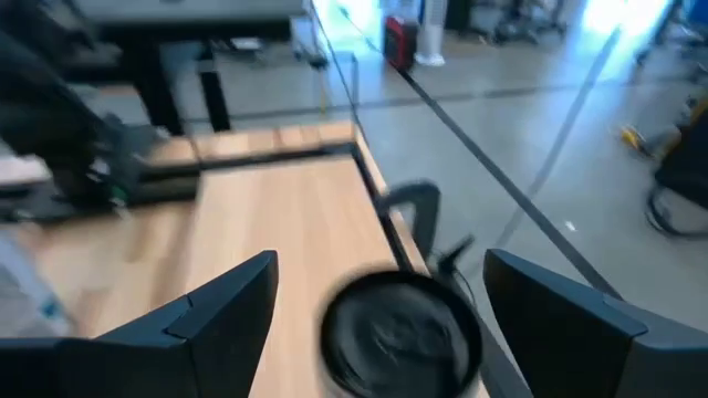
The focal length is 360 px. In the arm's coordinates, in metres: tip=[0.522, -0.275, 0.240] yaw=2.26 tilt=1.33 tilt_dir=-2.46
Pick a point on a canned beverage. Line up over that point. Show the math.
Canned beverage: pixel (399, 327)
Going straight down, the gripper lands at: (380, 319)
Offset right in the picture ≈ 0.007 m
Offset up in the picture ≈ -0.003 m
Picture right, in the arm's axes = (cos(yaw), sin(yaw)) = (cos(2.26), sin(2.26)) = (-0.636, 0.772)
Picture up, in the arm's axes = (-sin(yaw), cos(yaw)) = (-0.772, -0.636)
Move = offset right · picture right + offset up · picture up = 0.007 · (-0.636, 0.772) + (-0.003) · (-0.772, -0.636) = (-0.002, 0.007) m
Goal = tip + move = (0.522, -0.275) + (-0.002, 0.007) = (0.520, -0.268) m
Distance to move = √((-0.002)² + 0.007²) = 0.007 m
Lined up already (within 0.02 m)? 0.007 < 0.02, so yes
